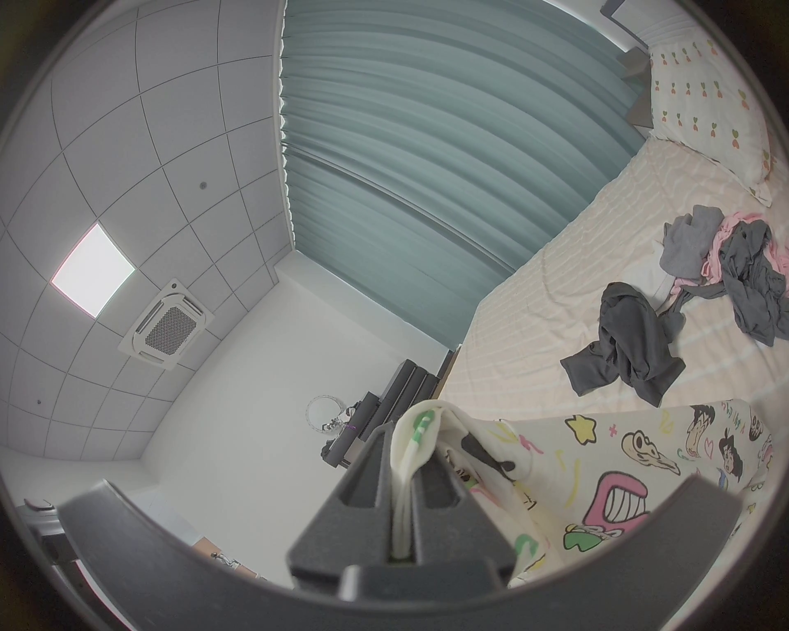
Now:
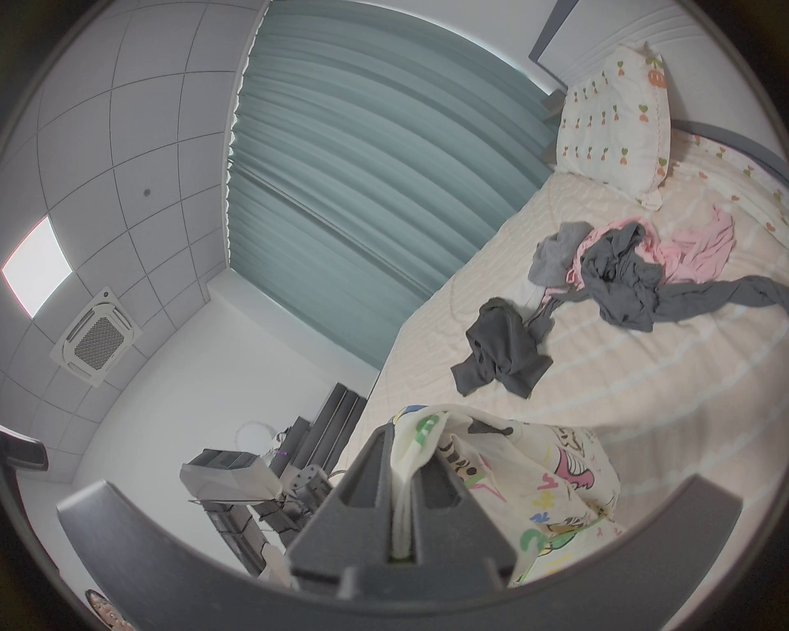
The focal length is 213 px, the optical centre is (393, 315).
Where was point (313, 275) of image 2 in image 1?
[382, 252]
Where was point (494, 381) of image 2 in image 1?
[618, 382]
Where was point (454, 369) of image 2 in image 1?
[565, 361]
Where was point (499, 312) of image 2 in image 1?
[632, 303]
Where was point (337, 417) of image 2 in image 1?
[405, 394]
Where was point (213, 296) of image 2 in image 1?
[281, 278]
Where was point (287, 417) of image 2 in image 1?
[357, 393]
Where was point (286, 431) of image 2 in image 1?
[356, 406]
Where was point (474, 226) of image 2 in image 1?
[558, 193]
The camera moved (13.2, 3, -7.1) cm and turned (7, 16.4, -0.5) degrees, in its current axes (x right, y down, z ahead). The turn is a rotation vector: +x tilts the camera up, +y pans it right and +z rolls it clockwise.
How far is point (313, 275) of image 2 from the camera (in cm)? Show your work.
Match in image 1: (382, 252)
Lens distortion: small
Corrected for the turn = (382, 252) rotated by (-7, -16.4, 0.5) degrees = (320, 276)
Disparity in x = 320 - 313 = 7 px, too small to triangulate
Depth by eye: about 227.0 cm
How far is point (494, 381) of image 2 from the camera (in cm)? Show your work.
Match in image 1: (618, 382)
Lens distortion: too large to triangulate
Depth by eye: about 49.9 cm
